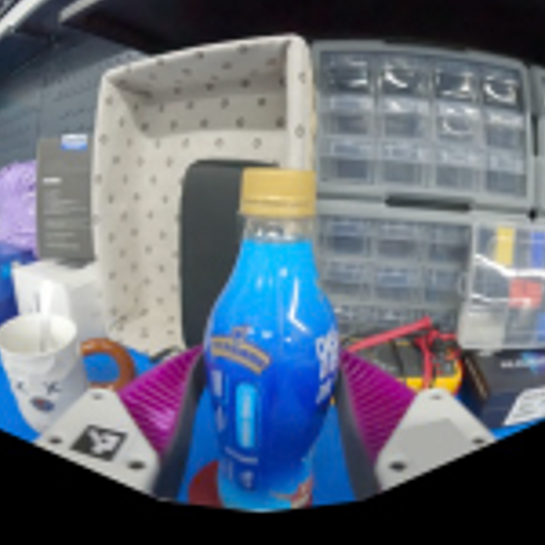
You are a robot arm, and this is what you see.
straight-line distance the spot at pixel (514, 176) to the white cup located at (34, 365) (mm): 485
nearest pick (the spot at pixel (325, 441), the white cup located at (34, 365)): white cup located at (34, 365)
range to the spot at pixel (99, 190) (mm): 325
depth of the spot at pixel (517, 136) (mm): 249
